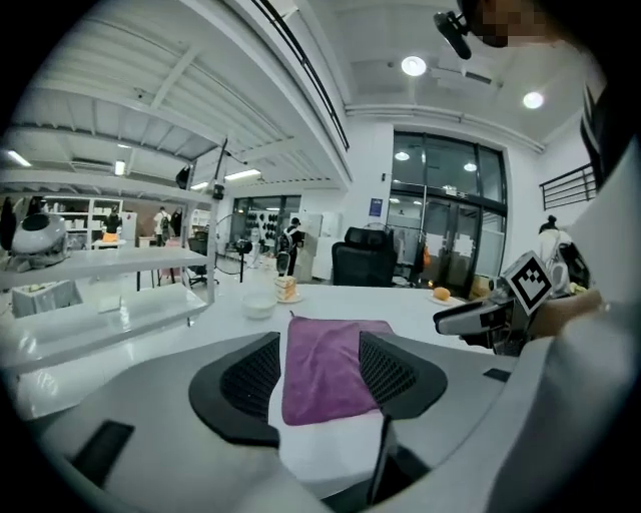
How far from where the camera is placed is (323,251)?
391.9 cm

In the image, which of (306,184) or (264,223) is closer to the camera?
(306,184)

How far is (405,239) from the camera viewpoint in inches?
142.16

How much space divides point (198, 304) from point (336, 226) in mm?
3357

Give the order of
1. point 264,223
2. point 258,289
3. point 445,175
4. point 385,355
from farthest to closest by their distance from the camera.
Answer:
point 264,223 → point 445,175 → point 258,289 → point 385,355

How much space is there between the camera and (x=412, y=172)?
3.481m

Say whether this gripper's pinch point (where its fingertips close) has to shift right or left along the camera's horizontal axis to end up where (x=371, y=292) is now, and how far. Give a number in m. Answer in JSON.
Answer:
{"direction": "right", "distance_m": 0.246}

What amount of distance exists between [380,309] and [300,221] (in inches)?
148.59

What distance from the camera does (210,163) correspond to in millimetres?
2964

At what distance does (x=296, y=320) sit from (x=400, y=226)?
13.048 feet

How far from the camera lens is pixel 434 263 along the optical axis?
336.1 centimetres

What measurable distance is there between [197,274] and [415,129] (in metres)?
6.653

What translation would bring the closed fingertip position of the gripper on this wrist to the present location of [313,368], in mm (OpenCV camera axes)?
(-20, 155, 131)

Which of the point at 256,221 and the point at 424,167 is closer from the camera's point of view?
the point at 424,167

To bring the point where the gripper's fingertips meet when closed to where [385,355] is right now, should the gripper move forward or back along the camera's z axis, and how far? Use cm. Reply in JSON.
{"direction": "back", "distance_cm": 4.2}

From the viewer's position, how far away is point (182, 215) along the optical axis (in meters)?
1.109

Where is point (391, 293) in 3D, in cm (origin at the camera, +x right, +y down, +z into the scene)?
(37.0, 19.6, 73.8)

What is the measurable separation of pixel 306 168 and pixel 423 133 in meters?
3.704

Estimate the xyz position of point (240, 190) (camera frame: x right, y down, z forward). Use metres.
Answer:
(-2.996, -2.447, 5.025)

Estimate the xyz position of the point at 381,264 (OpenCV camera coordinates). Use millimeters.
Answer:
(475, 64, 1136)

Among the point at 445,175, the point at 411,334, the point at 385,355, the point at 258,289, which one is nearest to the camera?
the point at 385,355

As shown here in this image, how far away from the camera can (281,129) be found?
78.12 inches

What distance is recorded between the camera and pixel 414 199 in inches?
138.40

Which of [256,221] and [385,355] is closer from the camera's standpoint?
[385,355]

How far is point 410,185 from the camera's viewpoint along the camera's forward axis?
137.51 inches

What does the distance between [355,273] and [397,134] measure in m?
4.932

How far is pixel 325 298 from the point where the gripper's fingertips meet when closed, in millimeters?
500
